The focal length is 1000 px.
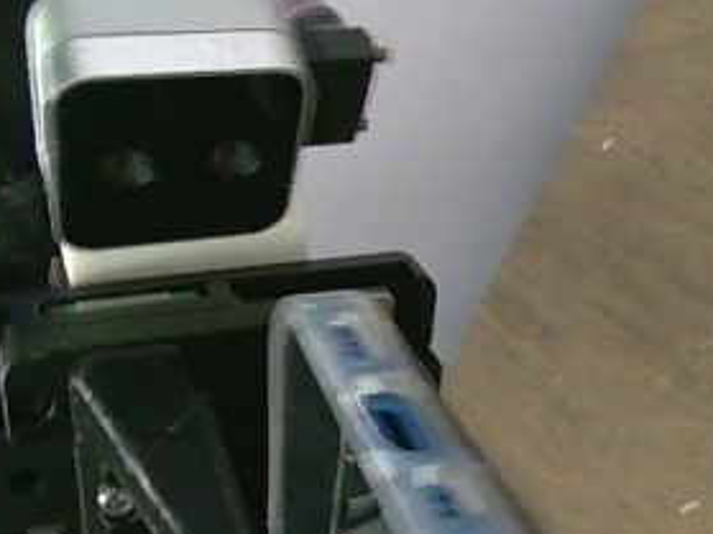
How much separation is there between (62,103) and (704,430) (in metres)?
0.371

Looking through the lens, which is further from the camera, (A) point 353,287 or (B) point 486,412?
(B) point 486,412

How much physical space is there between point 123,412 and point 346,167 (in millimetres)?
549

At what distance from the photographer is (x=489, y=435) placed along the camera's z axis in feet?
2.024

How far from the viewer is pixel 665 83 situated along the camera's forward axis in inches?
23.15

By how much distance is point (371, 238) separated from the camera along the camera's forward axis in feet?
2.418

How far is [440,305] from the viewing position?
2.504ft

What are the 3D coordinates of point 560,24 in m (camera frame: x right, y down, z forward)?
(0.149, -0.176, 0.719)

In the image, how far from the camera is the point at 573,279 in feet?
1.962

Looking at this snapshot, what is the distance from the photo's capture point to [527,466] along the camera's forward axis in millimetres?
566

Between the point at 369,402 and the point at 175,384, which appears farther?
the point at 175,384

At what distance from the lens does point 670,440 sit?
465 millimetres

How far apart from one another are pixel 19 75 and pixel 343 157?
48.2cm

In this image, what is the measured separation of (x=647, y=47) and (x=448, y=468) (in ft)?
1.895

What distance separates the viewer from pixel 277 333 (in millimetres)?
128

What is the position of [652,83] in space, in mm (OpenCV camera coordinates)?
(181, -112, 600)

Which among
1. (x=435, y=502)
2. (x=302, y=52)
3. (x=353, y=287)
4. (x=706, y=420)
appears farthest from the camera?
(x=706, y=420)

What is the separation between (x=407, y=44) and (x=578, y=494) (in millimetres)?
341

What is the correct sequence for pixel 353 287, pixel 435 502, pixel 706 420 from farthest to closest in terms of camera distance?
pixel 706 420
pixel 353 287
pixel 435 502

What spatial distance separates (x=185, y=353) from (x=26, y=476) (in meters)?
0.046

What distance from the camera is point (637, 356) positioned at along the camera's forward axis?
512mm

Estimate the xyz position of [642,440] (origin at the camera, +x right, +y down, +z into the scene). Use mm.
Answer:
(141, 86, 483)

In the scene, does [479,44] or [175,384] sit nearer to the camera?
[175,384]
